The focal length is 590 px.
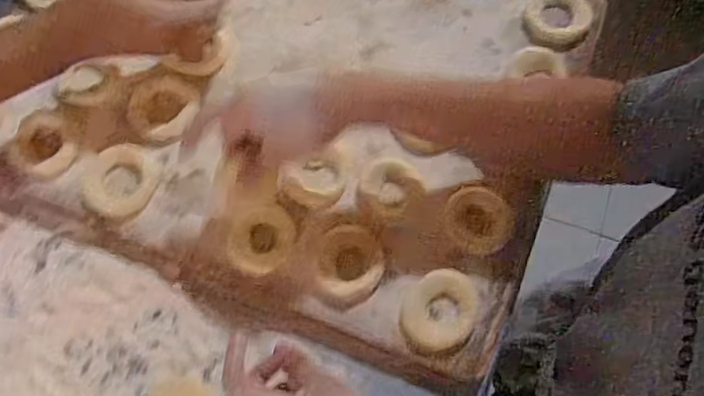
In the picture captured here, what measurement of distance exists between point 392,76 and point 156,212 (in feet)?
0.886

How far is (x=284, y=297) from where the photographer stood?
0.531 metres

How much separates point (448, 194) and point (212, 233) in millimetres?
224

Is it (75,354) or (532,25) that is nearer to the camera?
(75,354)

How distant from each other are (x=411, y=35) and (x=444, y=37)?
0.036m

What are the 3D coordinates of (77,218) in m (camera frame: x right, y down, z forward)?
(-0.272, 0.021, 0.585)

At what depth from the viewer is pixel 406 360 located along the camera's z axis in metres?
0.520

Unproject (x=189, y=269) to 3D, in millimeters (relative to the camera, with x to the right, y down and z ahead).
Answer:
(-153, 67, 555)

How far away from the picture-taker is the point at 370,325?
524 millimetres

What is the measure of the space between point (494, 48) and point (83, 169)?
435 mm

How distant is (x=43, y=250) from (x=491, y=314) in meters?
0.433

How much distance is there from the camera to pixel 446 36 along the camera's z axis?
2.061 ft

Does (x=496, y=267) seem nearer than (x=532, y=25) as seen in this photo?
Yes

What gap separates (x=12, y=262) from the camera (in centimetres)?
57.9

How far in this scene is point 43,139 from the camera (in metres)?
0.595

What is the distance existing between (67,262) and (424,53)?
417 mm

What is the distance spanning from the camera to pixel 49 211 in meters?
0.592

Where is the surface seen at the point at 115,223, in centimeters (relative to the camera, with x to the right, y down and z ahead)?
(-22.3, 2.4, 55.6)

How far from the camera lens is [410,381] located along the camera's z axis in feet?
1.713

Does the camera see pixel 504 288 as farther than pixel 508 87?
No

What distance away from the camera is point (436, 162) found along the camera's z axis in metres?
0.563
